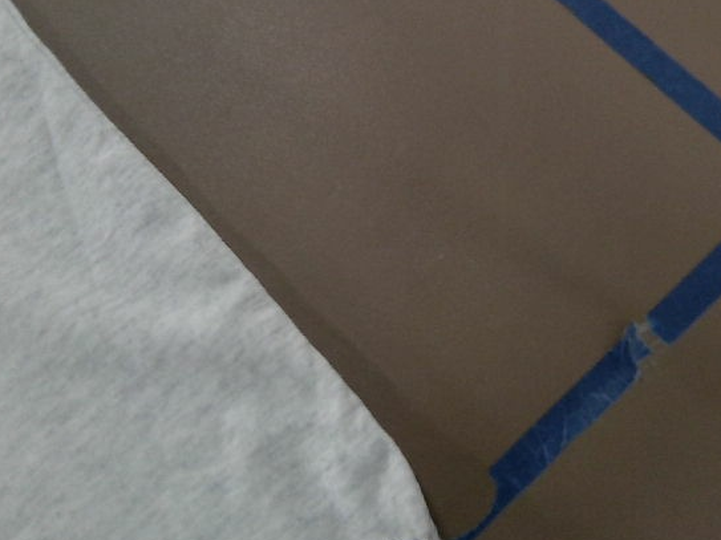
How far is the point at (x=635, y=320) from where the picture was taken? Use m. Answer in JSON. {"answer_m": 0.168}
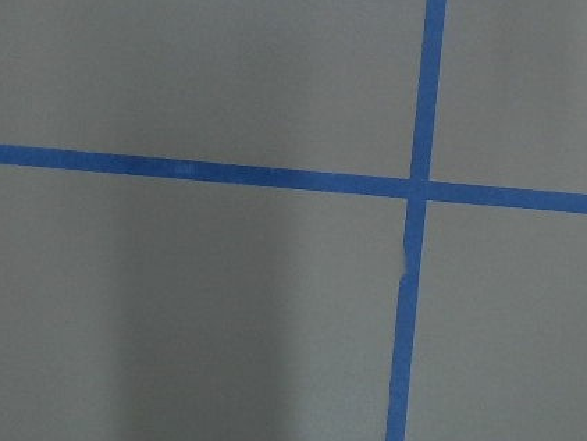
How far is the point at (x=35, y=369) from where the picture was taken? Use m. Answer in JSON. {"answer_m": 0.356}
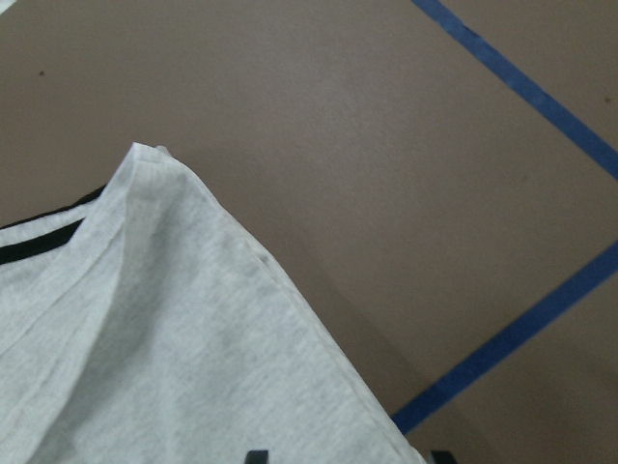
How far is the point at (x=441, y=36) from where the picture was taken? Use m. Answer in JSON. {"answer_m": 0.247}
